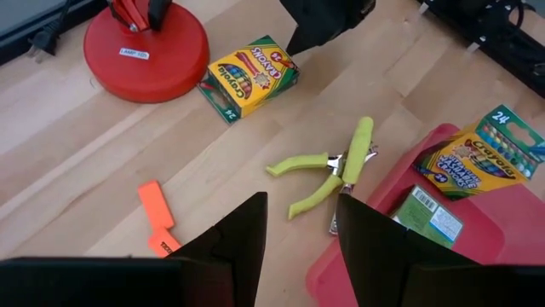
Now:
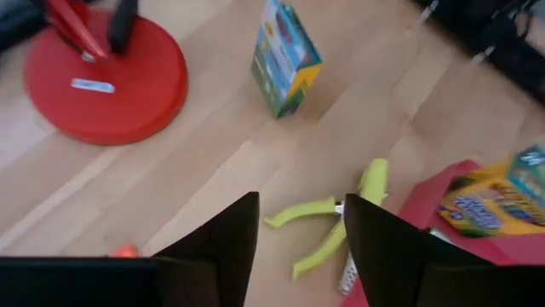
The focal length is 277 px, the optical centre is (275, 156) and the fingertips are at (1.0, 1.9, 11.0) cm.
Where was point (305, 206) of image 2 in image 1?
[302, 159]
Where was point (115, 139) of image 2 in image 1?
[148, 97]
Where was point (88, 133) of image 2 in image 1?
[127, 90]
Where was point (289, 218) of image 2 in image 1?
[287, 168]
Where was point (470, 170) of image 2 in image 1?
[452, 133]
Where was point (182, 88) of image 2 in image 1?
[204, 60]
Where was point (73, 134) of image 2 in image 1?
[116, 91]
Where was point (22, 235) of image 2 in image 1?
[74, 167]
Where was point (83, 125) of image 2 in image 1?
[125, 83]
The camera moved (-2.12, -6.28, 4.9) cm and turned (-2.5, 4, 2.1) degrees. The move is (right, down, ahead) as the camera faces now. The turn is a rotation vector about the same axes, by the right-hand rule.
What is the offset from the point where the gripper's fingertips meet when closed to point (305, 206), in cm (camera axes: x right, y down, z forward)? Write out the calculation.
Same point in image 1: (302, 159)
Lens distortion: small
Corrected for the turn = (302, 159) rotated by (2.5, -4, -2.1) degrees = (282, 146)
Parallax in y = 146 - 206 = -60 px
Pixels from centre = 146 - 156 = -10 px
Depth = (focal length * move down - pixels from centre * move ahead) / parallax = (277 * (-6.28) - (-10) * 4.9) / (-60) = (-1739.56 - (-49)) / (-60) = -1690.56 / (-60) = 28.2 cm
Right of the camera = (x - centre x) * depth / focal length = (305 - 275) * 28.2 / 277 = 3.1 cm
Down from the camera = (y - centre y) * depth / focal length = (206 - 156) * 28.2 / 277 = 5.1 cm
From the fingertips = (right, down, depth) - fingertips = (3.1, 5.1, 28.2) - (1.0, 1.9, 11.0) = (2.1, 3.2, 17.2) cm
Between the fingers? no
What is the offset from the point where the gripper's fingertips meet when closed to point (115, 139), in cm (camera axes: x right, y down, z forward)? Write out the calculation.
Same point in image 1: (148, 97)
Lens distortion: small
Corrected for the turn = (148, 97) rotated by (2.5, -4, -2.1) degrees = (120, 87)
Parallax in y = 87 - 139 = -52 px
Pixels from centre = 87 - 156 = -69 px
Depth = (focal length * move down - pixels from centre * move ahead) / parallax = (277 * (-6.28) - (-69) * 4.9) / (-52) = (-1739.56 - (-338.1)) / (-52) = -1401.46 / (-52) = 27.0 cm
Right of the camera ~ -15.8 cm
Down from the camera ~ -1.7 cm
From the fingertips = (right, down, depth) - fingertips = (-15.8, -1.7, 27.0) - (1.0, 1.9, 11.0) = (-16.8, -3.6, 16.0) cm
Between the fingers? no
